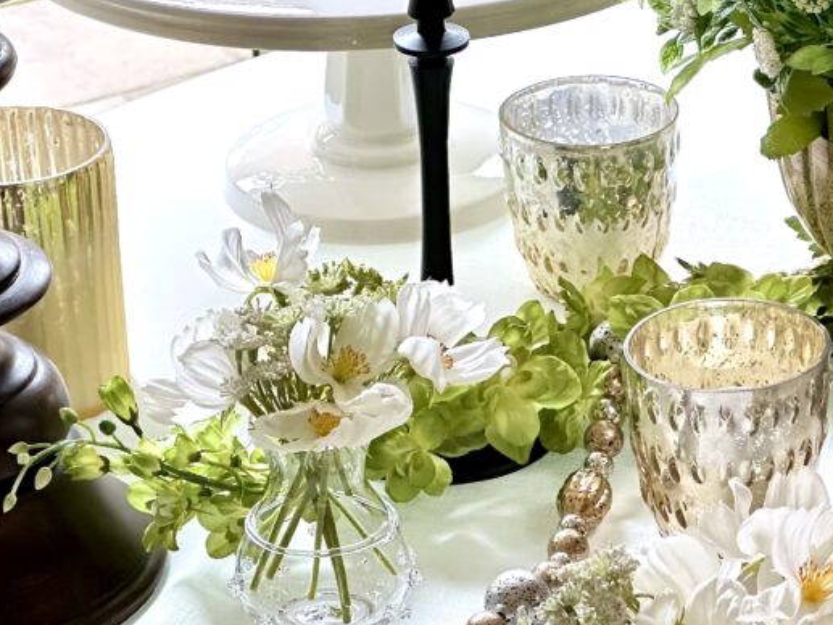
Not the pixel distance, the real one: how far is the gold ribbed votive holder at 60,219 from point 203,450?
0.13 m.

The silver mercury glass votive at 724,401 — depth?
1.15 m.

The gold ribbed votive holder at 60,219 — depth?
1.27 m.

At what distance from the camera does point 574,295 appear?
1.33 m.

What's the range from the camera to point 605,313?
1.35 m.

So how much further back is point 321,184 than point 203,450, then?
0.28 m.

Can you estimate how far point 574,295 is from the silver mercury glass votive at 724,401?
0.20 m.

